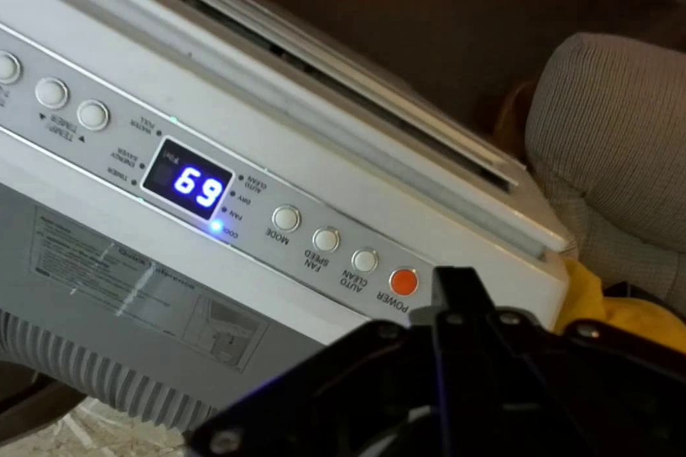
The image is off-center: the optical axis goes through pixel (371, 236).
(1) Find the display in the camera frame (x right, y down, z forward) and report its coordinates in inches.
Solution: (-4.0, -1.3, 10.4)
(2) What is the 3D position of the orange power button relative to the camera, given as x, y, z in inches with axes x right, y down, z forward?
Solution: (0.8, 0.9, 11.1)
